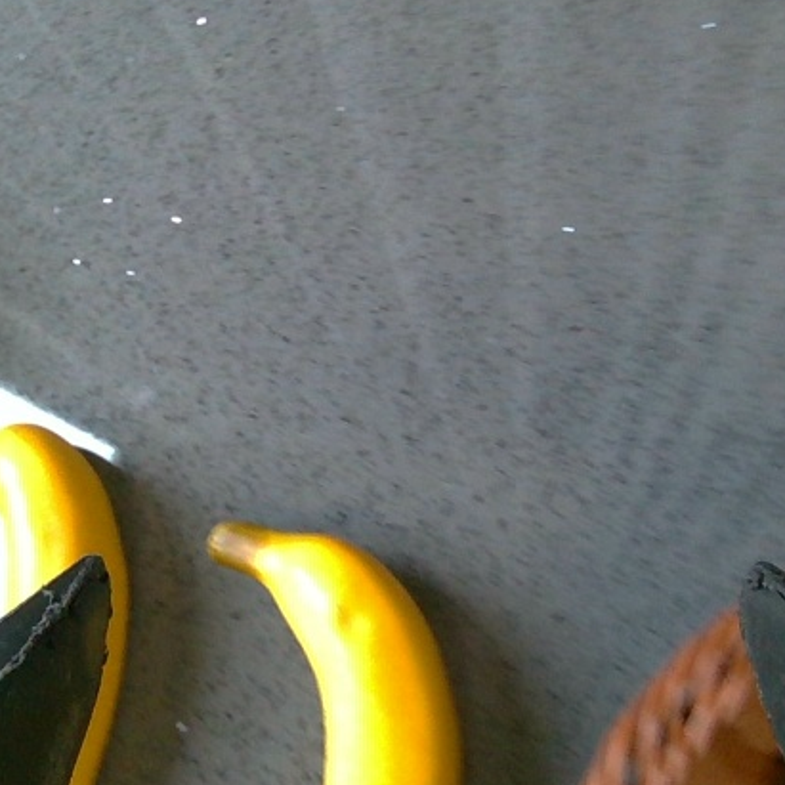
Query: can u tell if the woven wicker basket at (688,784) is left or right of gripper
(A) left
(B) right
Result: (B)
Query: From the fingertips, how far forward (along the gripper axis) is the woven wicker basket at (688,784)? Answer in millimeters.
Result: 25 mm
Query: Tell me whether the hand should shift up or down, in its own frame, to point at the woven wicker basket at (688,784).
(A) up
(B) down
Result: (B)
